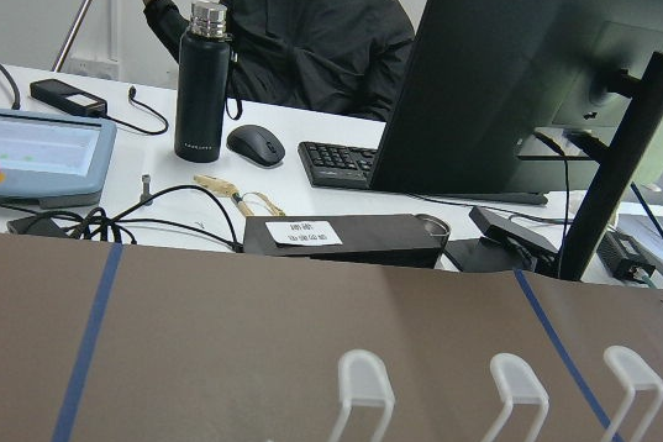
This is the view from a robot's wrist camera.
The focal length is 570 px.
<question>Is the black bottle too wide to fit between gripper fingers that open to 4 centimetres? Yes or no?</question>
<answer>yes</answer>
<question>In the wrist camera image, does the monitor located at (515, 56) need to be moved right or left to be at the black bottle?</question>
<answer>left</answer>
